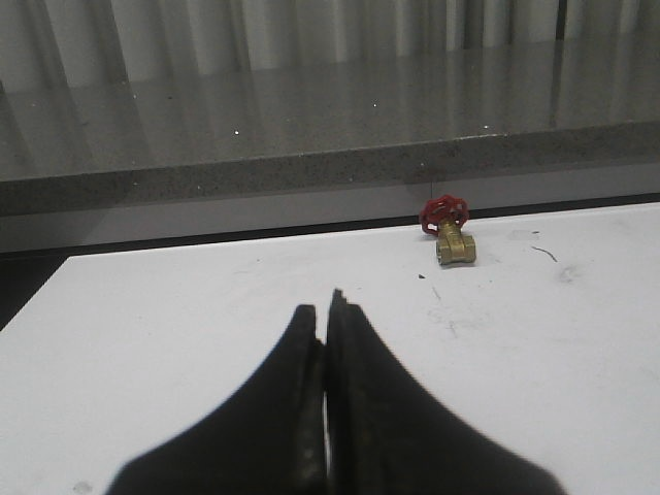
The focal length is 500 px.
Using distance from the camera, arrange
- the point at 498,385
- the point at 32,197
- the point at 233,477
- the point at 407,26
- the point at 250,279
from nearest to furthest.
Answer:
the point at 233,477 → the point at 498,385 → the point at 250,279 → the point at 32,197 → the point at 407,26

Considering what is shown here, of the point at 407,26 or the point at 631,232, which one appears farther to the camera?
the point at 407,26

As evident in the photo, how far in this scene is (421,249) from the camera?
523 millimetres

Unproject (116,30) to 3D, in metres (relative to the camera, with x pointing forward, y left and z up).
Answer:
(1.086, 0.457, 0.413)

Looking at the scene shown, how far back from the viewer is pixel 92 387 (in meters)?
0.38

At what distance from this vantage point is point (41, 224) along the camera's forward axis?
22.65 inches

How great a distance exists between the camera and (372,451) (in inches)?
2.60

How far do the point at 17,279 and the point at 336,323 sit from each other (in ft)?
1.79

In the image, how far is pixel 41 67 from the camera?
3.643 feet

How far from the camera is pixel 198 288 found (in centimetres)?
49.3

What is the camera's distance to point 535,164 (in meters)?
0.55

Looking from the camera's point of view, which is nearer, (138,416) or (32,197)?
(138,416)

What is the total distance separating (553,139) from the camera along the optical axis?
1.750ft

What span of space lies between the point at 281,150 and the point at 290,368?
483mm

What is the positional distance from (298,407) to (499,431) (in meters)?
0.28

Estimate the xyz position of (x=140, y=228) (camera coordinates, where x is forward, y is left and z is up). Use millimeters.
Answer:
(583, 218, -4)

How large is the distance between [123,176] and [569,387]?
46.6cm

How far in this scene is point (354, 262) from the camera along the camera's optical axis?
1.675ft

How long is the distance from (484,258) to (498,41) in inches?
30.73

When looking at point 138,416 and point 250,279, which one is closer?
point 138,416

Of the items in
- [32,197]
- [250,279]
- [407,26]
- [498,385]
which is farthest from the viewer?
[407,26]

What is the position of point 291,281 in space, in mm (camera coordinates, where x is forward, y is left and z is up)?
(490, 38, -55)

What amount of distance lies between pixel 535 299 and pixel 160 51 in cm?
97.2
